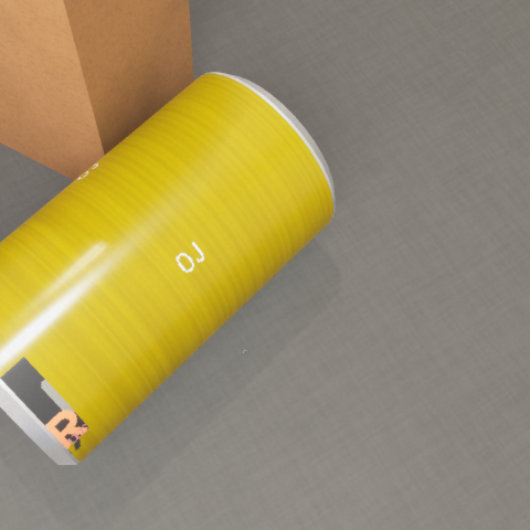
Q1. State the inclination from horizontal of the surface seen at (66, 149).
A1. 90°.

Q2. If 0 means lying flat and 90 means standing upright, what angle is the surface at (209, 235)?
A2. 32°.

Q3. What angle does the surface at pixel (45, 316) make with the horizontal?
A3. 11°.

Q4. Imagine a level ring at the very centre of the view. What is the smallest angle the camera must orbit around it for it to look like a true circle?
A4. 23°.

